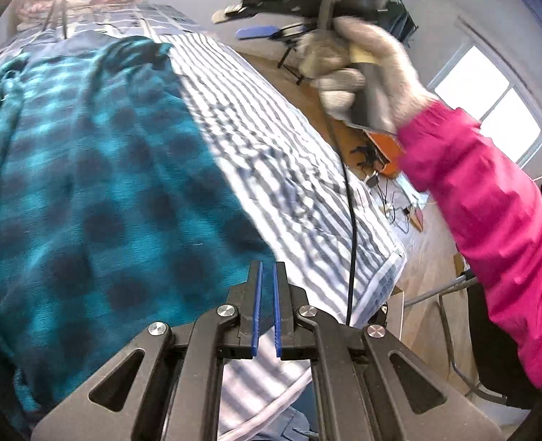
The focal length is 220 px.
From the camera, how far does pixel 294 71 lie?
1817 millimetres

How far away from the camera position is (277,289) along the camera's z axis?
0.102 metres

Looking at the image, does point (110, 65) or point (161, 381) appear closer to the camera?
point (161, 381)

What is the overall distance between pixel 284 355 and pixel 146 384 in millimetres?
50

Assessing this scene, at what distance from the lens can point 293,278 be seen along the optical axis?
0.222m

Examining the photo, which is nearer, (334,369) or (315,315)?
(334,369)

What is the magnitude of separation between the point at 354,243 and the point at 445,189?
0.488 ft

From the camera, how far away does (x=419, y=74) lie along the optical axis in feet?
6.937

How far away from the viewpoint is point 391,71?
12.9 centimetres

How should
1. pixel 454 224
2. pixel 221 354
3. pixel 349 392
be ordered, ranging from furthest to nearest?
1. pixel 454 224
2. pixel 221 354
3. pixel 349 392

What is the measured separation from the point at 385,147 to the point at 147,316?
175.1 cm

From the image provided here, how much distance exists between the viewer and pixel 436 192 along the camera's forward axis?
0.544 feet

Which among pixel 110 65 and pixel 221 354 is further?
pixel 110 65

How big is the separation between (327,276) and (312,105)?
1.571m

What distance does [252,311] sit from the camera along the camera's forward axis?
0.085m

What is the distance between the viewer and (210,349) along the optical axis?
0.201ft

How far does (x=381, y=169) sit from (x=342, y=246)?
1422mm

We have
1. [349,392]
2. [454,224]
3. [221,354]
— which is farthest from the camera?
[454,224]

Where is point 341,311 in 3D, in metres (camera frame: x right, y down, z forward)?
(0.081, 0.104, 0.227)

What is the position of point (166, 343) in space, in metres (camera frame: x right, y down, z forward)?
(-0.037, 0.044, 0.063)

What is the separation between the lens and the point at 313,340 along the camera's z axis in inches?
2.84

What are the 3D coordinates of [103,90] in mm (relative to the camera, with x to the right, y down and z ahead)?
(-209, -161, 176)

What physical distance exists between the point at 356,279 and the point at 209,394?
0.248 metres
